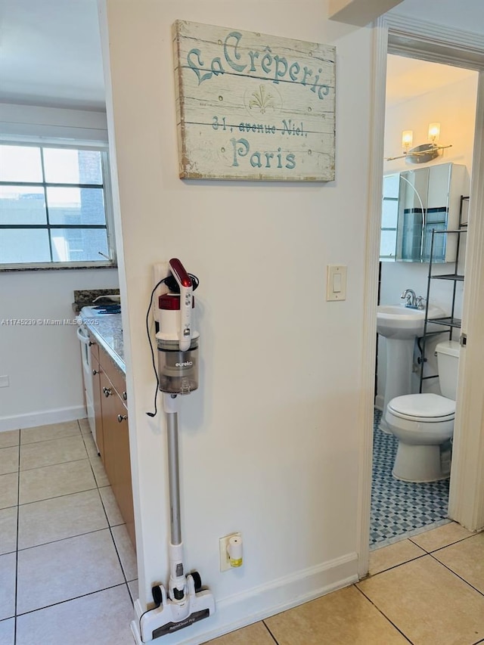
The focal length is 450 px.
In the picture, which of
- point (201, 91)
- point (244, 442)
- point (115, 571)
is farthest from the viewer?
point (115, 571)

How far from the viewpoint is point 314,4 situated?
4.60 feet

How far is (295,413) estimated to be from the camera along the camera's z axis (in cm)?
161

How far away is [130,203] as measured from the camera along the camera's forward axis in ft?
4.12

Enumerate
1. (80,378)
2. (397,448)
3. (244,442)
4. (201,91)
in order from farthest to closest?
(80,378) → (397,448) → (244,442) → (201,91)

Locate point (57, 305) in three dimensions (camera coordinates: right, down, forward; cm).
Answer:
(-141, -13, 340)

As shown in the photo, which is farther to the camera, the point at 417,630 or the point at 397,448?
the point at 397,448

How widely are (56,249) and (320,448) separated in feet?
8.67

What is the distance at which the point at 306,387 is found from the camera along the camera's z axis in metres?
1.61

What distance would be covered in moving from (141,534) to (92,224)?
2.66m

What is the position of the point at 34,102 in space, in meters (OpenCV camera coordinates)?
(-1.44, -1.53, 3.10)

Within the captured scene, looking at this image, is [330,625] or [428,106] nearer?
[330,625]

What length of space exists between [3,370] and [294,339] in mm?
2611

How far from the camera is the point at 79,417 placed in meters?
3.55

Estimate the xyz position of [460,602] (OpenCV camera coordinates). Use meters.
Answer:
(0.84, 1.07, 1.71)

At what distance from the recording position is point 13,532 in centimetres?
217

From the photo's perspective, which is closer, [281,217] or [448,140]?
[281,217]

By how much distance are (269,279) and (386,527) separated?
57.0 inches

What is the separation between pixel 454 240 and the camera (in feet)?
9.74

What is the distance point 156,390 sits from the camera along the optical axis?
1363 mm

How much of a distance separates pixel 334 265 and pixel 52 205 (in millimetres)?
2574

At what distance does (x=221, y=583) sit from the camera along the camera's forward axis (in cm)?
158

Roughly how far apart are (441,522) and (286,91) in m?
2.07
